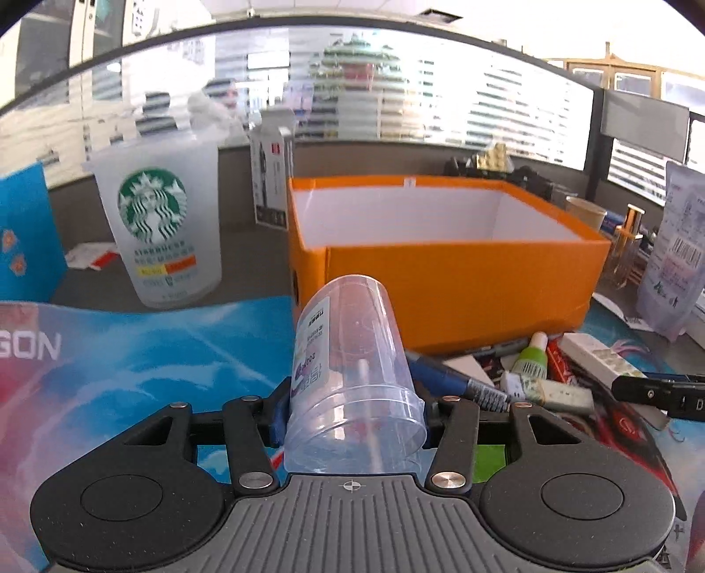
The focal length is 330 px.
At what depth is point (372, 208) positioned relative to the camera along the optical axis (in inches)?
14.84

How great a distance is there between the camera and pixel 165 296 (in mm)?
304

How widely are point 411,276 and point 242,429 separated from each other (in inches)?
6.02

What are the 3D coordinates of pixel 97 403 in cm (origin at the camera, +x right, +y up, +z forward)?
(-20.7, -7.9, 19.6)

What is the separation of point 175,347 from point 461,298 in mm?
241

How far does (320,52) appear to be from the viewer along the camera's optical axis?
397mm

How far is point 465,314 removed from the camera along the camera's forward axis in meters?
0.234

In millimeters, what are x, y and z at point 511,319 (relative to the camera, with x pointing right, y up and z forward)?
(130, -13, 249)

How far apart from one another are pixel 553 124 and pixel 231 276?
66.6 cm

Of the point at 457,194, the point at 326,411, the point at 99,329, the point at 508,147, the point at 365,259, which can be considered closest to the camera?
the point at 326,411

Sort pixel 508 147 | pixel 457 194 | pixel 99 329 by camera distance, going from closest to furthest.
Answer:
pixel 99 329
pixel 457 194
pixel 508 147

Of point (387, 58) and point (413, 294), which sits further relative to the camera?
point (387, 58)

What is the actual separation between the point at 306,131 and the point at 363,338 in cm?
46.3

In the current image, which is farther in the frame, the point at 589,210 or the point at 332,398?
the point at 589,210

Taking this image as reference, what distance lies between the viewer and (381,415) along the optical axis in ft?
0.286

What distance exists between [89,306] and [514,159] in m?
0.736

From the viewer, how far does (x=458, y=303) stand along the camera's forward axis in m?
0.226

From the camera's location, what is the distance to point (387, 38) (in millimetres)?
397

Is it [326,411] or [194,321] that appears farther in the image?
[194,321]

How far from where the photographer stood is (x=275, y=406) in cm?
10.1

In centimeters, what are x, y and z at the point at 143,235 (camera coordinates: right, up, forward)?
(-19.6, 6.5, 25.8)

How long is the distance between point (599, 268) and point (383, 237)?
10.08 inches

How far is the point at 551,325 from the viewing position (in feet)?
0.887
